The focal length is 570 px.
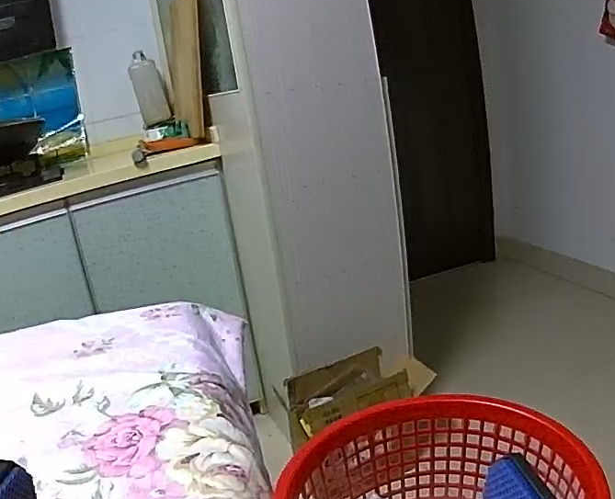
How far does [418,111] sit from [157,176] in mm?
1323

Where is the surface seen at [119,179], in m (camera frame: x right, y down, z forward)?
(-0.439, -0.171, 1.284)

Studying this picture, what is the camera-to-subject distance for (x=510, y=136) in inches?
92.52

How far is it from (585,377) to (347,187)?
3.130ft

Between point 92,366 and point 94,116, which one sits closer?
point 92,366

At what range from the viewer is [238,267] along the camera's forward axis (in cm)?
146.1

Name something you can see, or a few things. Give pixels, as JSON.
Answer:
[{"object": "round red plastic mesh basket", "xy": [358, 452]}]

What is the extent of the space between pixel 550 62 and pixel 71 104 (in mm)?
1774

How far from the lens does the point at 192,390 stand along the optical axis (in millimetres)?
432

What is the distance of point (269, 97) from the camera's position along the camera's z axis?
1116 mm

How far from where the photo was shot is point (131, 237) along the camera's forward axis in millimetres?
1328

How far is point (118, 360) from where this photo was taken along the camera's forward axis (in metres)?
0.499

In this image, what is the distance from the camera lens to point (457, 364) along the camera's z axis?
5.638 ft

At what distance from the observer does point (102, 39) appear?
1692mm

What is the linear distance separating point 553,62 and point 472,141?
54.7cm

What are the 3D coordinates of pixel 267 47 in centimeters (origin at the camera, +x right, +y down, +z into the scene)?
(-7.5, -40.9, 109.1)

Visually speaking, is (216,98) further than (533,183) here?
No
